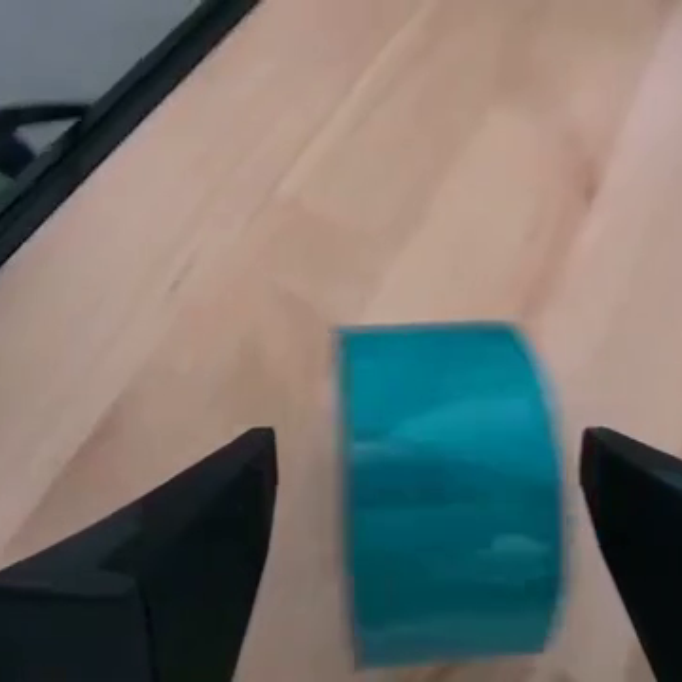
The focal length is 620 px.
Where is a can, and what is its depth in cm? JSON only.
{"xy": [446, 482], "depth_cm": 8.6}
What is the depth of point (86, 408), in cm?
15.7
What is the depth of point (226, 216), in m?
0.188
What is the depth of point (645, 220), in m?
0.192
